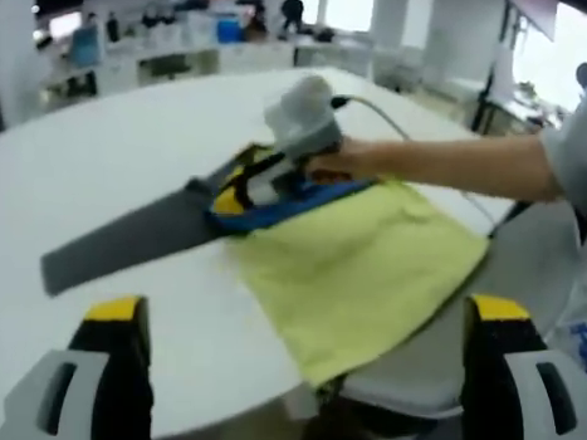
What's the depth of the dark grey sleeve at (125, 245) in this frame in millimetres? Just the number.
=> 330
Pixel (243, 314) and the shirt at (357, 264): how much farther off is the second one in millimetres? Just the number.
=> 62
Distance of the dark grey sleeve at (125, 245) relative to the shirt at (357, 264) in millimetres? Just the number.
=> 327
Say the depth of pixel (345, 10). Answer in millimetres. Just the number.
=> 4062
Which one is farther, camera-wise: pixel (257, 77) or pixel (257, 294)?
=> pixel (257, 77)
Could you tell me how far apart pixel (257, 294) and pixel (257, 77) really are in millimetres? Just the number.
=> 1026
